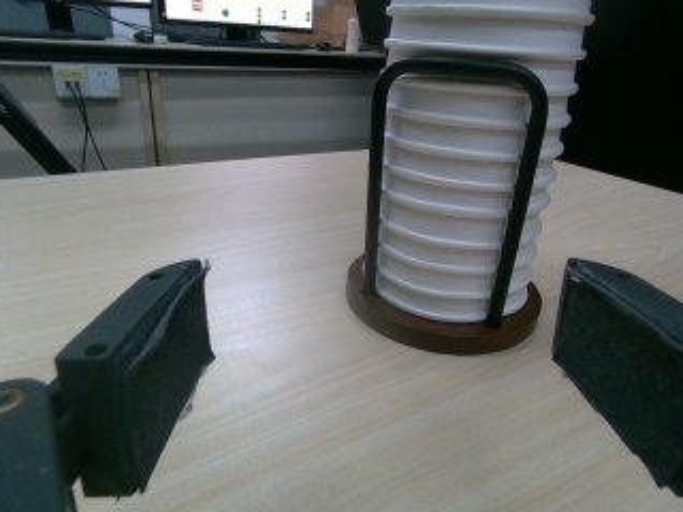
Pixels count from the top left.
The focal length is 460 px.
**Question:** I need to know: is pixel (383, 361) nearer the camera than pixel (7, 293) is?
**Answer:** Yep.

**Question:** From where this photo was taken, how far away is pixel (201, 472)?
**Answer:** 15 centimeters.

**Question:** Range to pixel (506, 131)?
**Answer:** 19 centimeters.

